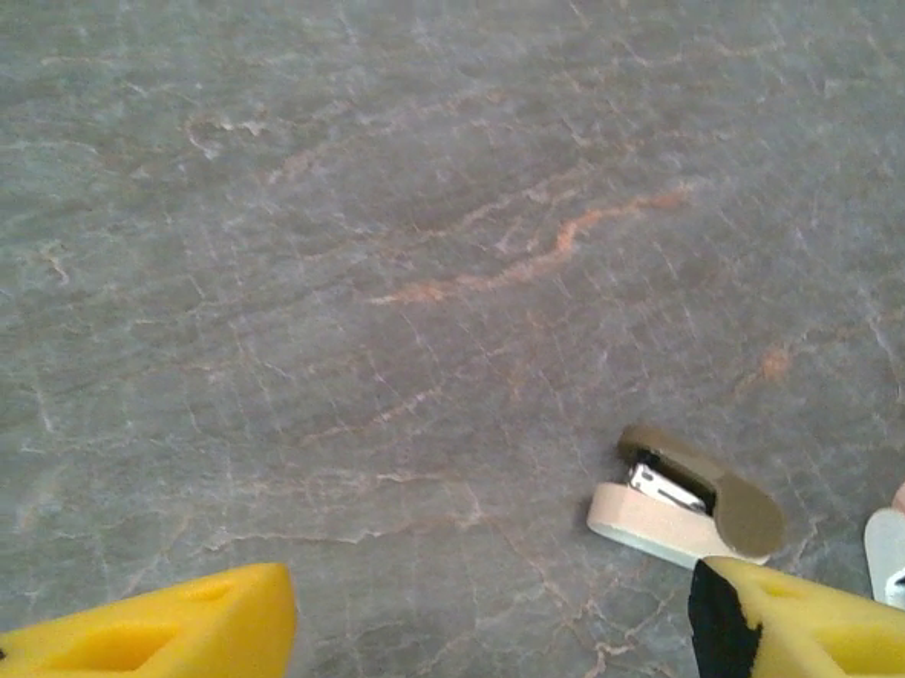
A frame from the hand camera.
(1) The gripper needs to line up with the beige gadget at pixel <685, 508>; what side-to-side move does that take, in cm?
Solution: 7.1 cm right
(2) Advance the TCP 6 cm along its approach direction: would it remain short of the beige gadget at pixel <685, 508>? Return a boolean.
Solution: true
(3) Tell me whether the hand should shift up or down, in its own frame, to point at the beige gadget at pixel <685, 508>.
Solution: down
